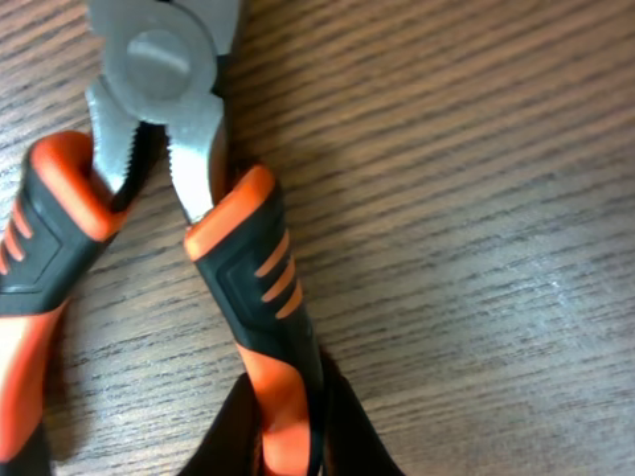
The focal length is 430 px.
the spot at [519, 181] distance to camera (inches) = 3
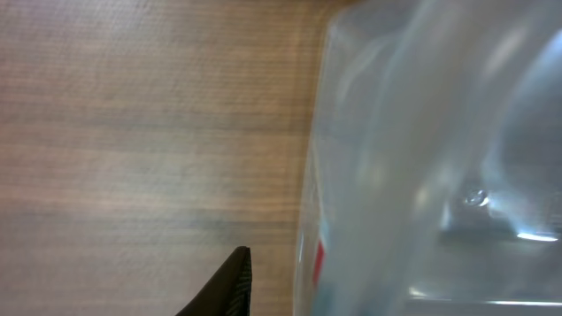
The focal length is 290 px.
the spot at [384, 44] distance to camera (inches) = 4
